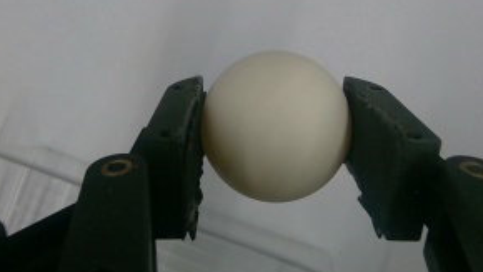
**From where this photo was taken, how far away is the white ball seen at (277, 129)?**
7.3 centimetres

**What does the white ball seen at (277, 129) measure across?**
3.3 centimetres

